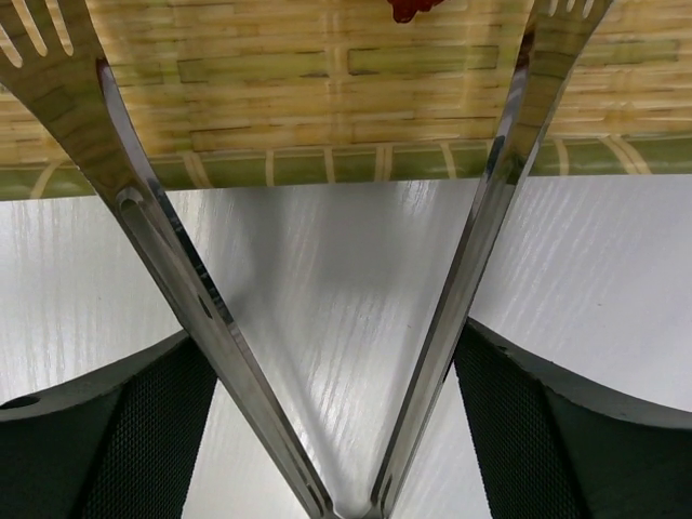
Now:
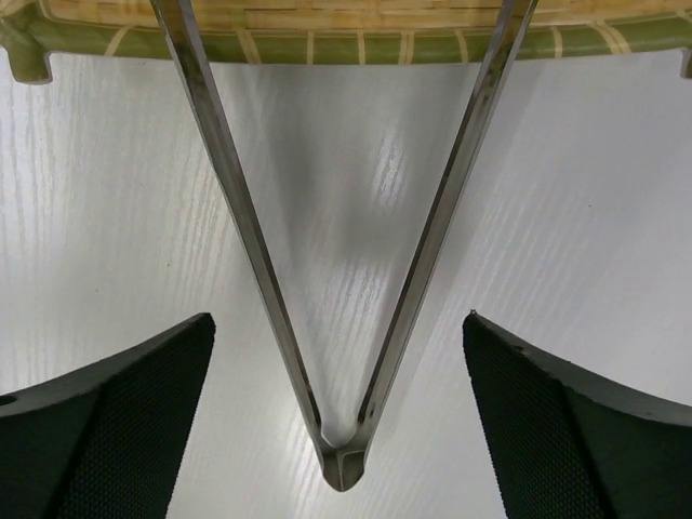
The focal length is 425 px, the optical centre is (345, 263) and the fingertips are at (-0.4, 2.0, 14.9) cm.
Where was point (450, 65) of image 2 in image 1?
[436, 182]
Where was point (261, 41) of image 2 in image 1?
[210, 165]
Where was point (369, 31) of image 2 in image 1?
[338, 148]
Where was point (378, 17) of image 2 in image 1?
[349, 131]
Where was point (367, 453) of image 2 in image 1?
out of view
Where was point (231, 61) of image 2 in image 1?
[177, 188]
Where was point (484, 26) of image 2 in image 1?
[478, 138]
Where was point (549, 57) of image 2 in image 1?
[553, 175]
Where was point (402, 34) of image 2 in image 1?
[378, 149]
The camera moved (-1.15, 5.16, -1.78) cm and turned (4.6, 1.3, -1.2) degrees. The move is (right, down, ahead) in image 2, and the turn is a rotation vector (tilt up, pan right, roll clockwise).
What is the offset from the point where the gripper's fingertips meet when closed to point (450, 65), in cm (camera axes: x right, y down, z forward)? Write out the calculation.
Same point in image 1: (436, 182)
Lens distortion: small
Without the rotation = (436, 182) rotated by (-4.6, -1.3, 1.2) degrees = (426, 219)
Shift in y = 219 − 65 = 154 px
Pixels from centre = 219 − 263 = -44 px
Depth = (focal length × move down − pixels from centre × move ahead) ÷ shift = (425 × 5.16 − (-44) × (-1.78)) ÷ 154 = (2193 − 78.32) ÷ 154 = 2114.68 ÷ 154 = 13.7 cm
Right of the camera = (x − centre x) × depth ÷ focal length = (450 − 345) × 13.7 ÷ 425 = 3.4 cm
Down from the camera = (y − centre y) × depth ÷ focal length = (65 − 263) × 13.7 ÷ 425 = -6.4 cm
Offset = (right, down, depth) − fingertips = (3.4, -6.4, 13.7) − (-0.4, 2.0, 14.9) = (3.8, -8.4, -1.2) cm
Is that point where the fingertips would close? no
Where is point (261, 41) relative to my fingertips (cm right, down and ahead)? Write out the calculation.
Same point in image 1: (210, 165)
Lens distortion: small
Without the rotation = (210, 165) rotated by (-4.6, -1.3, 1.2) degrees = (203, 197)
Shift in y = 197 − 41 = 156 px
Pixels from centre = 197 − 263 = -66 px
Depth = (focal length × move down − pixels from centre × move ahead) ÷ shift = (425 × 5.16 − (-66) × (-1.78)) ÷ 156 = (2193 − 117.48) ÷ 156 = 2075.52 ÷ 156 = 13.3 cm
Right of the camera = (x − centre x) × depth ÷ focal length = (261 − 345) × 13.3 ÷ 425 = -2.6 cm
Down from the camera = (y − centre y) × depth ÷ focal length = (41 − 263) × 13.3 ÷ 425 = -6.9 cm
Offset = (right, down, depth) − fingertips = (-2.6, -6.9, 13.3) − (-0.4, 2.0, 14.9) = (-2.2, -8.9, -1.6) cm
Is that point where the fingertips would close? no
